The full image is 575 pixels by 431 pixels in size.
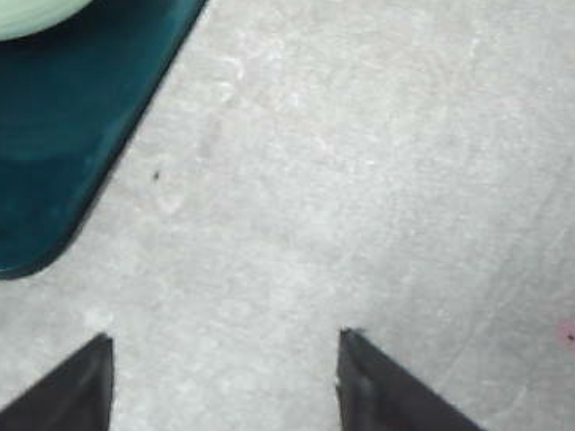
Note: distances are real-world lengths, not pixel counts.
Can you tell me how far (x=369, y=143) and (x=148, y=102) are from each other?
0.298ft

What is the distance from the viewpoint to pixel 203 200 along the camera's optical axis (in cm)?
27.1

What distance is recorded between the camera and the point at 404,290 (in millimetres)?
261

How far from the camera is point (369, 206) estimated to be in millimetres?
272

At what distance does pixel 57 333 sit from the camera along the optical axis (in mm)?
250

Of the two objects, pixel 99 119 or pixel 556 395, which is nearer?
pixel 556 395

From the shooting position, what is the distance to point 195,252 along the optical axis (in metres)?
0.264

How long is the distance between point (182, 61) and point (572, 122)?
15.6 cm

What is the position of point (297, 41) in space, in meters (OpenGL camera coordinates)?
(0.004, 0.073, -0.300)

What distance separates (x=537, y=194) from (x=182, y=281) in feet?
0.443

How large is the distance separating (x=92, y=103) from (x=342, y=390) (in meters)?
0.201

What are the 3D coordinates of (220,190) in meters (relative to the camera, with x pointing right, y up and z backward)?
(-0.025, 0.009, -0.273)

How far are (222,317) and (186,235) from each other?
0.034 metres

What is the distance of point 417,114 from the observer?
0.288m

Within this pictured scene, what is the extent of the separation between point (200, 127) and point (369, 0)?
9.4cm

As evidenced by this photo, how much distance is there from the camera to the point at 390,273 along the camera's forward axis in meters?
0.263

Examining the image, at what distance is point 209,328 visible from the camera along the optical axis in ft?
0.830

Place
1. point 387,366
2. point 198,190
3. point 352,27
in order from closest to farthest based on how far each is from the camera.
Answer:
point 387,366 < point 198,190 < point 352,27

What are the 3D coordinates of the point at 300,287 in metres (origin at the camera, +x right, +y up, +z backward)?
(0.004, -0.026, -0.260)

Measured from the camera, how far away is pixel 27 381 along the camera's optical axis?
244mm

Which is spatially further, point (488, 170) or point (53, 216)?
point (488, 170)

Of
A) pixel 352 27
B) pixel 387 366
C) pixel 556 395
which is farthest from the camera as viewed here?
pixel 352 27

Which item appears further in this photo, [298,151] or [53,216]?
[298,151]
